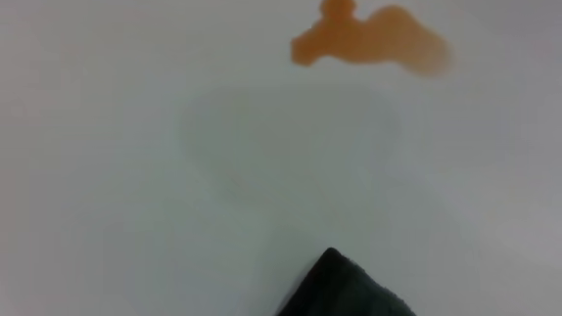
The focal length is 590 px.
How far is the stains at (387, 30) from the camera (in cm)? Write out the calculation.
True span: about 6.8 cm
Edges: (313, 25), (440, 35)
Apparent span = sqrt((440 - 313)^2 + (35 - 25)^2) = 127 px
Depth = focal length * true span / apparent span = 590 * 6.8 / 127 = 31.6 cm
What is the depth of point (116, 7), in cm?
30.1
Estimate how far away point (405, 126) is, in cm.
28.7
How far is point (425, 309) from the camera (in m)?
0.24
